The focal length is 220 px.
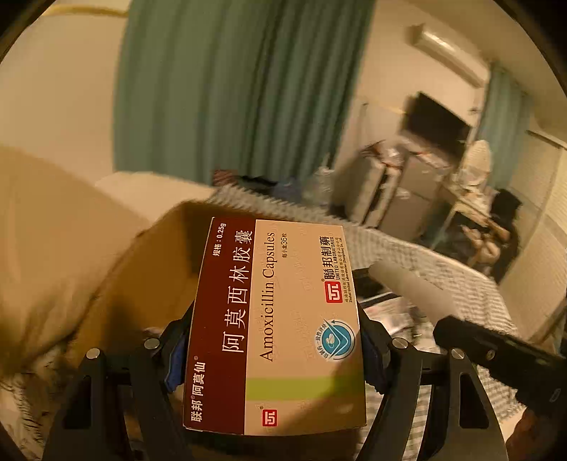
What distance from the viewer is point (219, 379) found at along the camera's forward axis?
0.213ft

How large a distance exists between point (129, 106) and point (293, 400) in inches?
35.26

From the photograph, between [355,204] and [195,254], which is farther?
[355,204]

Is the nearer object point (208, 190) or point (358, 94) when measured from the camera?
point (208, 190)

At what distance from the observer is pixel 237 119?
1.701 metres

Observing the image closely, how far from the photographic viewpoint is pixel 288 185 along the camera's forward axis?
1.757 metres

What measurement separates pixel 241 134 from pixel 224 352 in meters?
2.074

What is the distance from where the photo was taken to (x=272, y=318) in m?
0.087

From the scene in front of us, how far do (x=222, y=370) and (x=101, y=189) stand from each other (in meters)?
0.656

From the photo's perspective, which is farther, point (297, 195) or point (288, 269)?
point (297, 195)

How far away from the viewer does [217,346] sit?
7.5 centimetres

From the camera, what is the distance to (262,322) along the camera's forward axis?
3.35 inches

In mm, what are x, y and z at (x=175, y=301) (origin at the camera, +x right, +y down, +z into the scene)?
(-167, 107, 296)

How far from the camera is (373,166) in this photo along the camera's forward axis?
1530 millimetres

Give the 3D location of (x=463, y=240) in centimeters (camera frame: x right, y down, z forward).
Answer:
(142.3, 5.8, 130.3)

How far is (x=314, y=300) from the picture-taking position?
0.093 m

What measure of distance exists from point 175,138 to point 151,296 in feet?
3.119
